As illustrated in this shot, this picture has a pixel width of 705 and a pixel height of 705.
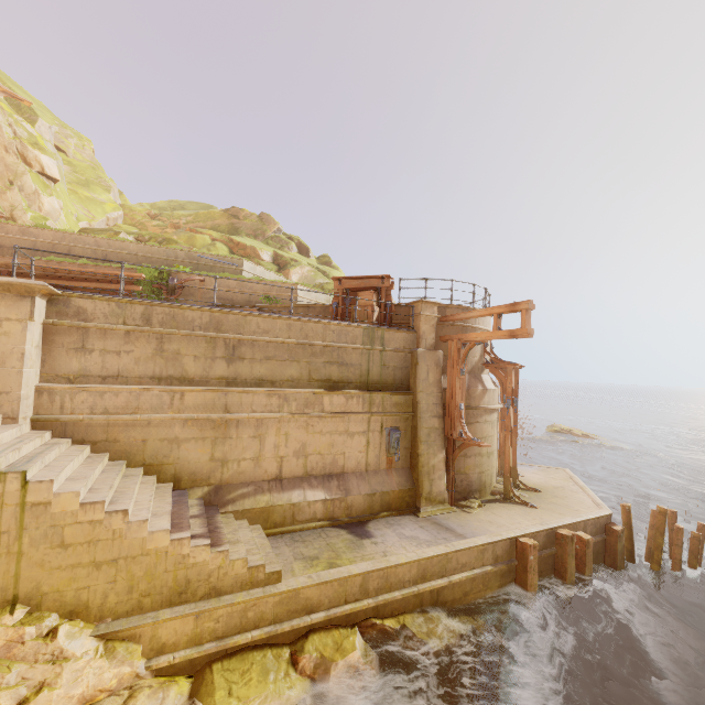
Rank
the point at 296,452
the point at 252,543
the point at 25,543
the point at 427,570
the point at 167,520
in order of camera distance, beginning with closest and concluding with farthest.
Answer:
1. the point at 25,543
2. the point at 167,520
3. the point at 252,543
4. the point at 427,570
5. the point at 296,452

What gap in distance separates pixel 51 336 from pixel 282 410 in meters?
5.59

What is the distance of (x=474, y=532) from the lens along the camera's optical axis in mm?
10078

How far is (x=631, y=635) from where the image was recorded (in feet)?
31.8

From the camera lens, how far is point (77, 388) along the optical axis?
793 cm

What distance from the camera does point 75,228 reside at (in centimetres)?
2061

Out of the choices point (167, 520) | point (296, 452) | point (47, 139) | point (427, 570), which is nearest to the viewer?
point (167, 520)

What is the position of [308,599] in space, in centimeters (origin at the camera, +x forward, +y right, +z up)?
(732, -90, -514)

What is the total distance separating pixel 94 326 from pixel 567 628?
14.7 meters

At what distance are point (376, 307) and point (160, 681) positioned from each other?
10.6 m

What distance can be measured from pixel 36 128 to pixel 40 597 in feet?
92.2

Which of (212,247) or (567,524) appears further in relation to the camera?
(212,247)

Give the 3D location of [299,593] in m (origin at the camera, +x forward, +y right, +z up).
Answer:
(7.23, -1.10, -4.94)

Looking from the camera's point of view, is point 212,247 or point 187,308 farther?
point 212,247

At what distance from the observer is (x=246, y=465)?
31.3 feet

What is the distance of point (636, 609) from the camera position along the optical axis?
10797mm

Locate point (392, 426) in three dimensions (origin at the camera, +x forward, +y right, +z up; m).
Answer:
(11.60, 1.32, -2.45)

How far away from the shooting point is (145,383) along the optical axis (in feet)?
28.6

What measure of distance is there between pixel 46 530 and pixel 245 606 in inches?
144

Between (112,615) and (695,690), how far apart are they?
41.0ft

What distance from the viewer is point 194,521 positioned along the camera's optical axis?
7535mm

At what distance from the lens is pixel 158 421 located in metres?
8.64

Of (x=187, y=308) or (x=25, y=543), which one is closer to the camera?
(x=25, y=543)
